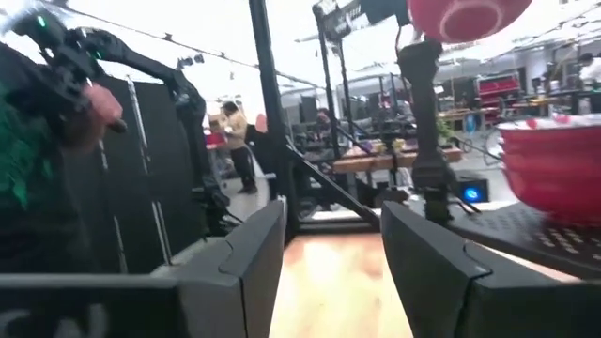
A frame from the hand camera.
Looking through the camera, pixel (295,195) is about 82 cm away.
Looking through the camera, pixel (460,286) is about 6 cm away.
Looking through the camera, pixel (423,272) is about 8 cm away.
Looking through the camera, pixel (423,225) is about 8 cm away.
